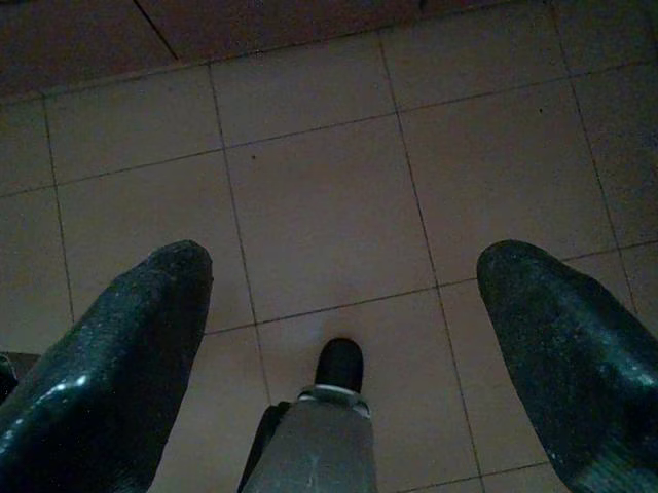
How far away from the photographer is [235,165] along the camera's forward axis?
0.69 m

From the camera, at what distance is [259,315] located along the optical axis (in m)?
0.66

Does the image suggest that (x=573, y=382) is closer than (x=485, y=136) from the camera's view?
Yes

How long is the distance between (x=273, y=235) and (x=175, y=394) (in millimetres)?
602

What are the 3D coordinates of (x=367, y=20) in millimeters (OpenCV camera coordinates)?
(59, -348, 662)

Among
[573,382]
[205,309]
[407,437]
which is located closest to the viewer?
[573,382]

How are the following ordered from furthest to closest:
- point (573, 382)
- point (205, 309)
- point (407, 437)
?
point (407, 437) → point (205, 309) → point (573, 382)

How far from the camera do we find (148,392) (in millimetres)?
66

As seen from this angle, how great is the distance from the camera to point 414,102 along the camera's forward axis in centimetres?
67.7

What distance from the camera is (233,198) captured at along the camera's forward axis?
2.251ft

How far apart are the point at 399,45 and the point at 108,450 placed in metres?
0.73

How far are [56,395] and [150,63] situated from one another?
743 mm

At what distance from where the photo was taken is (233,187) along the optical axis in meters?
0.69

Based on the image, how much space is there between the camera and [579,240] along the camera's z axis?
64.3 centimetres

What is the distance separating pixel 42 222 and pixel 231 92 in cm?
38.8

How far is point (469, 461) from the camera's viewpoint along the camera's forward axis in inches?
24.27

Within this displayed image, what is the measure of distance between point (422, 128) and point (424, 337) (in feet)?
1.09

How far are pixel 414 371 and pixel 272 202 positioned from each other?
34.6cm

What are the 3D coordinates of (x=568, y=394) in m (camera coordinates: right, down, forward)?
(0.038, 0.025, 0.066)

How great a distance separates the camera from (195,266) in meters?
0.09

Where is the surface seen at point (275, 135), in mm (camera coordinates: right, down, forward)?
(-91, -172, 690)

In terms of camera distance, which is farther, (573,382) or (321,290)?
(321,290)
